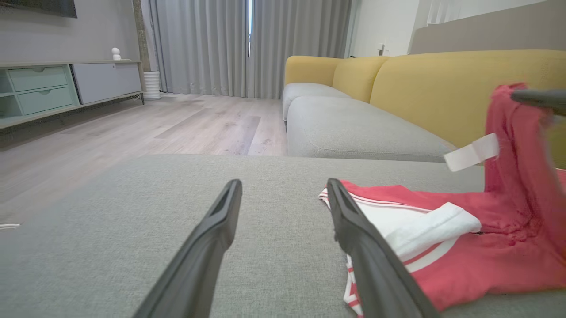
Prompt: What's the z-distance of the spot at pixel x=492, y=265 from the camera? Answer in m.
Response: 0.194 m.

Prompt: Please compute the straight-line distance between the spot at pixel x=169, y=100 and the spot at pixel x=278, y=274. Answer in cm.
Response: 318.7 cm.

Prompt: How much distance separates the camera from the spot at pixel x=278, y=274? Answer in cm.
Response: 20.1 cm.

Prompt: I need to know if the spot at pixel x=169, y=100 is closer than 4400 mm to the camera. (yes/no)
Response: Yes.

